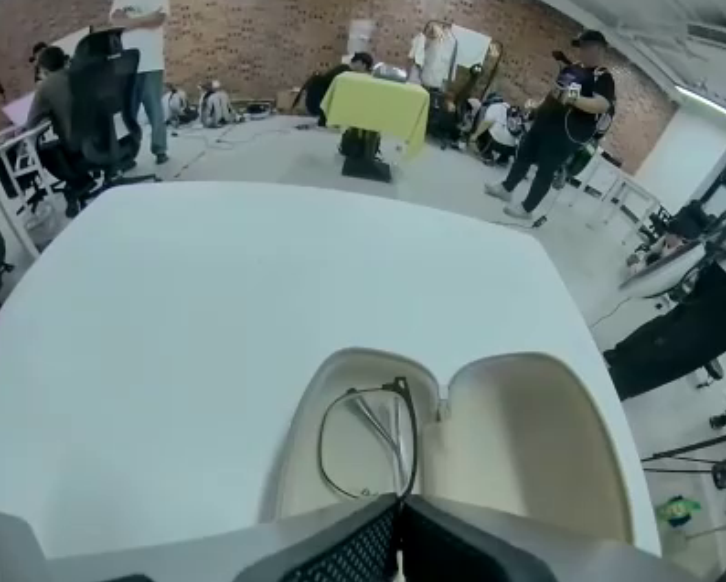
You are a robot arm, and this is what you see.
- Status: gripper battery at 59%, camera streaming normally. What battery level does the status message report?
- 59%
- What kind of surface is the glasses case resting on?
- It is resting on a smooth white table.
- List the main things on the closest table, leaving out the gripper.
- open case, glasses
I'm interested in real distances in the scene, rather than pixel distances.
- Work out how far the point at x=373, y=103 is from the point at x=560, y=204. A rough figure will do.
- 2.80 m
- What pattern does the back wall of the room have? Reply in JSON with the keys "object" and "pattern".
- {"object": "back wall", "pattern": "brick"}
